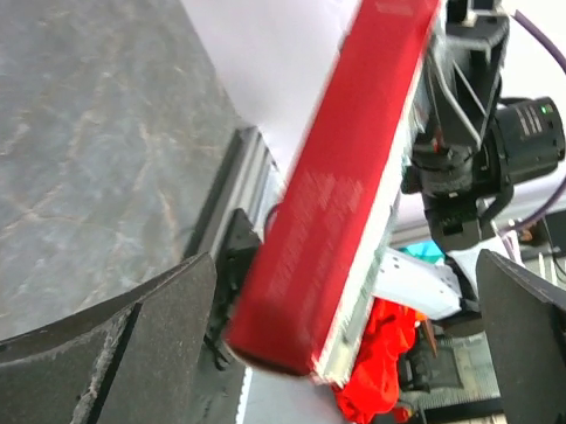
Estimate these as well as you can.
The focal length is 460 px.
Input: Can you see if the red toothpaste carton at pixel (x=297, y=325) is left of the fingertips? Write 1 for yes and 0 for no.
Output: 1
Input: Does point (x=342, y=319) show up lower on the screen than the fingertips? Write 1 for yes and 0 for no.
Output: 1
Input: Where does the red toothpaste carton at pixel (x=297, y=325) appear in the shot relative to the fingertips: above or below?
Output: below
